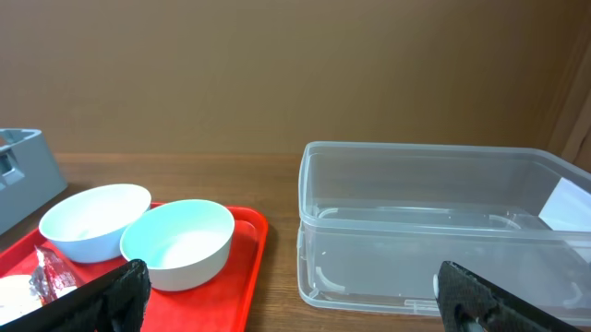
nearest to cam (the point at (111, 162)|the point at (298, 256)) = point at (298, 256)
nearest to cam (the point at (387, 19)|the point at (101, 96)) = point at (387, 19)
the point at (449, 65) observed depth (inches) = 21.0
the point at (156, 13) observed depth (inches) = 20.3
viewer distance to the point at (33, 50) (inches) = 21.8
